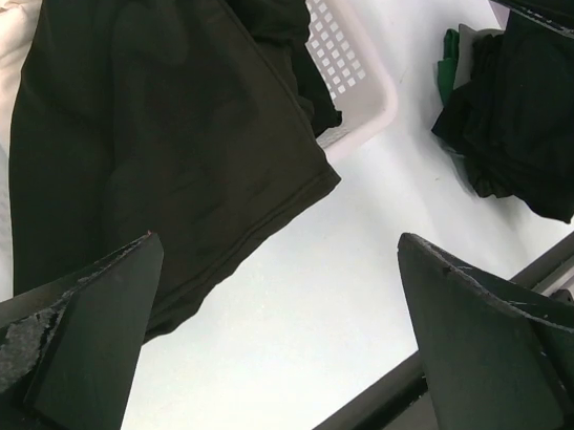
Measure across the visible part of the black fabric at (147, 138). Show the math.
Actual span ≈ 20.7 cm
Opposite edges: (12, 138), (314, 138)
Span in pixels = 314 − 12 = 302 px
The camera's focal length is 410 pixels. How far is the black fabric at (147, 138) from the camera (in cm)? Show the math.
Depth = focal length × actual span ÷ span in pixels = 410 × 20.7 ÷ 302 = 28.1 cm
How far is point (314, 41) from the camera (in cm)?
40.8
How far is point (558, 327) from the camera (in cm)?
6.5
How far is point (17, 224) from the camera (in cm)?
25.0
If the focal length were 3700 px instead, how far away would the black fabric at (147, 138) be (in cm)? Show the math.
Depth = focal length × actual span ÷ span in pixels = 3700 × 20.7 ÷ 302 = 253.6 cm
